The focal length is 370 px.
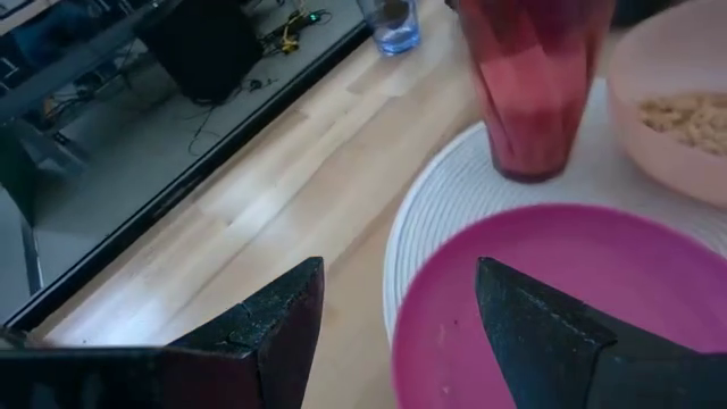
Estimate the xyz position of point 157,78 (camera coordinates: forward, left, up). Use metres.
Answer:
(2.790, 1.602, 0.985)

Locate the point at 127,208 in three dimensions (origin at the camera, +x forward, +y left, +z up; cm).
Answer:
(198.6, 130.1, -0.3)

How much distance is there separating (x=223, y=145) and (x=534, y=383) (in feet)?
1.466

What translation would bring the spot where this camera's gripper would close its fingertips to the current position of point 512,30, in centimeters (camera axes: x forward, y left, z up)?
(8.3, -6.7, 11.3)

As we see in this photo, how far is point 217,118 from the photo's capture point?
2250mm

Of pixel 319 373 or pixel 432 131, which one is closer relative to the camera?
pixel 319 373

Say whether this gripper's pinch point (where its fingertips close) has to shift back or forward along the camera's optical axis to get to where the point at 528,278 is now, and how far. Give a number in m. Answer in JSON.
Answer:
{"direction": "back", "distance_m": 0.020}

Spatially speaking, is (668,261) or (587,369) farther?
(668,261)

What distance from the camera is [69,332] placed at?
1.202 ft

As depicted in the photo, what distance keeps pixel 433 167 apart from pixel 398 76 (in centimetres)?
16.7

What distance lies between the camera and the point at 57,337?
367 mm

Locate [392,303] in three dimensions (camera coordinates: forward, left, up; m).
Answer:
(0.271, -0.019, -0.071)

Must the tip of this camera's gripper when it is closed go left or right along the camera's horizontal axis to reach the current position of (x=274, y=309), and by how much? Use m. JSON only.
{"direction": "left", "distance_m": 0.028}

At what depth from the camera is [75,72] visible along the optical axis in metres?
2.255

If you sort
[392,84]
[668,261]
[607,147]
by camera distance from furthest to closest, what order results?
[392,84], [607,147], [668,261]

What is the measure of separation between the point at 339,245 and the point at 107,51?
2756 mm

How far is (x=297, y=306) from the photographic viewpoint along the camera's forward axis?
79 millimetres

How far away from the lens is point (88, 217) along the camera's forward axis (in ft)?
6.769

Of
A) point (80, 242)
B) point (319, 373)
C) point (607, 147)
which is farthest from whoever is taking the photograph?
point (80, 242)

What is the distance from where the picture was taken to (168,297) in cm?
35.3

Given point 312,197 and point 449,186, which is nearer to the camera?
point 449,186

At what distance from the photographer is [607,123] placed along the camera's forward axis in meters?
0.304

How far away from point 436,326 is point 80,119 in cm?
353.5

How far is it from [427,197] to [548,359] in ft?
0.833

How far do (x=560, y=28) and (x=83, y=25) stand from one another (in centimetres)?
294.4

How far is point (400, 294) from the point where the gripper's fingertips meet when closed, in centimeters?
17.1

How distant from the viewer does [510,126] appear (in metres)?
0.254
